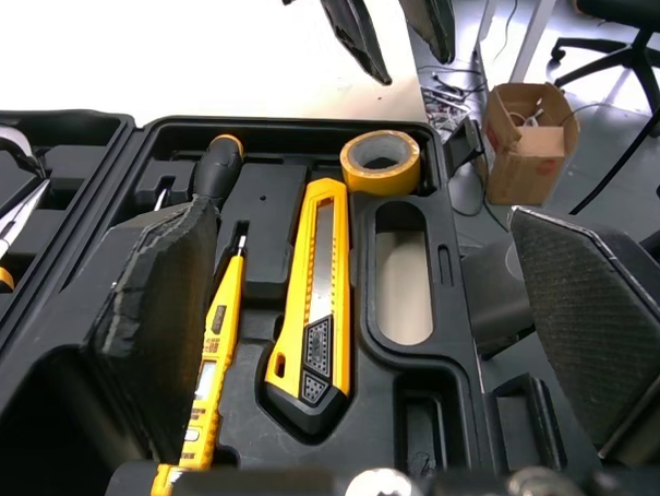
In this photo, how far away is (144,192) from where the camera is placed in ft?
0.826

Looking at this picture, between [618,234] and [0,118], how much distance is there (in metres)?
0.342

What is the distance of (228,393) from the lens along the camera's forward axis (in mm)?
177

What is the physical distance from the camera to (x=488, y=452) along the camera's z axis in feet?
0.485

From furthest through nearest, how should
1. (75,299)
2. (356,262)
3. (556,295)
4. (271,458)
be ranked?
(356,262) > (271,458) > (556,295) > (75,299)

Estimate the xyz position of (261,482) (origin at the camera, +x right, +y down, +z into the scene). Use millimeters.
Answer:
(-8, 26, 48)

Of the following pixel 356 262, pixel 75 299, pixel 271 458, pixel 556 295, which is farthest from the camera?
pixel 356 262

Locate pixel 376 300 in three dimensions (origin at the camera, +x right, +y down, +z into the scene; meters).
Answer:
(0.023, 0.026, 0.211)

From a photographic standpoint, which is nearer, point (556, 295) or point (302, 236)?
point (556, 295)

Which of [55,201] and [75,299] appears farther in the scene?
[55,201]

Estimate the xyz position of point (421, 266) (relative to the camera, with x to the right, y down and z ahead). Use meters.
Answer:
(0.048, 0.009, 0.225)

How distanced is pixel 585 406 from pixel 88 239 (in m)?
0.234

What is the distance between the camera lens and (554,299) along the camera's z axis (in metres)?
0.081

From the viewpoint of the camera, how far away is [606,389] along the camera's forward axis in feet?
0.218

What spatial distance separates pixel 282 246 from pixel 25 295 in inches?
4.91

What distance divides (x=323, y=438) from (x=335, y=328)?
46mm

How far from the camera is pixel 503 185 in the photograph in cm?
118.2

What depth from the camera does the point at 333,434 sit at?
167mm

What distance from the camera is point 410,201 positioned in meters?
0.237

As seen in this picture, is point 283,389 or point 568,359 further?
point 283,389

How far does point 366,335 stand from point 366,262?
0.040 meters

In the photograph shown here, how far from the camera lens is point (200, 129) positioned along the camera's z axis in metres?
0.276
